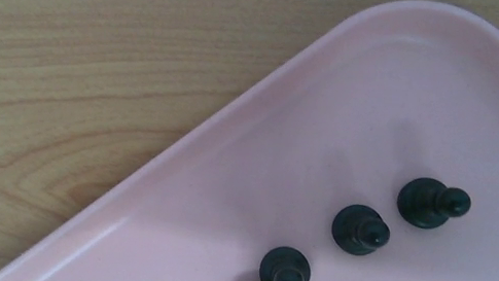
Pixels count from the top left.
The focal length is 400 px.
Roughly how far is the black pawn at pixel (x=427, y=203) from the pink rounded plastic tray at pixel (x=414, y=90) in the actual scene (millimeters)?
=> About 38 mm
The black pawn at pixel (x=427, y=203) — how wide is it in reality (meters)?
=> About 0.014 m
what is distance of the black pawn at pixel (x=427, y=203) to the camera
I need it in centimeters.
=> About 11.5 cm
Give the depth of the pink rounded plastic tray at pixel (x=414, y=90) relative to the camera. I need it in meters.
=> About 0.128 m
